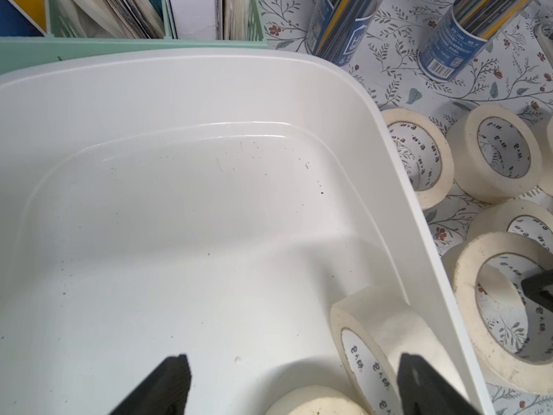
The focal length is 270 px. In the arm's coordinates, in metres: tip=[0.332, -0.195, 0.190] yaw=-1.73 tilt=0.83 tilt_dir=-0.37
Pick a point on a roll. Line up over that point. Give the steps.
Roll: at (419, 139)
Where the gripper would land: (250, 337)
Offset right in the image ~ 0.193 m
Offset up in the image ~ 0.204 m
Image right, in the arm's axes = (cos(yaw), sin(yaw)) = (cos(-1.73), sin(-1.73)) = (-0.159, -0.987)
Image up, in the arm's axes = (-sin(yaw), cos(yaw)) = (0.987, -0.159)
Move = offset right * image right + offset up * image up = 0.193 * (-0.159, -0.987) + 0.204 * (0.987, -0.159) = (0.171, -0.223) m
Goal = tip + move = (0.332, -0.195) + (0.171, -0.223) = (0.503, -0.418) m
Distance to move = sqrt(0.171**2 + (-0.223)**2) = 0.281 m
Already lined up (within 0.02 m)? 0.281 >= 0.02, so no
